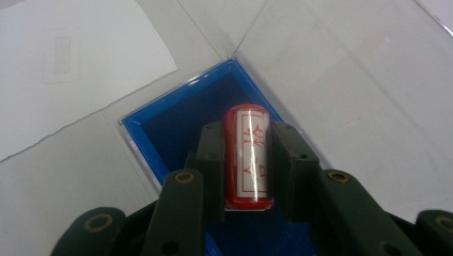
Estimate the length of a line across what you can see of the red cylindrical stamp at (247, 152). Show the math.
Real span ≈ 4.4 cm
Endpoints: (246, 104), (249, 209)
Apparent span = √((249 - 246)² + (209 - 104)²) = 105 px
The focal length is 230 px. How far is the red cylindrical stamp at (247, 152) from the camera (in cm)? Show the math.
Distance = focal length × real span / apparent span = 230 × 4.4 / 105 = 9.6 cm
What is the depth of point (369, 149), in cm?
16.5
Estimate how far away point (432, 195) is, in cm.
16.1
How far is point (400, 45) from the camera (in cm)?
19.7
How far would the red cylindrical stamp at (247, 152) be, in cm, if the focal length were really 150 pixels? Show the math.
Distance = focal length × real span / apparent span = 150 × 4.4 / 105 = 6.3 cm
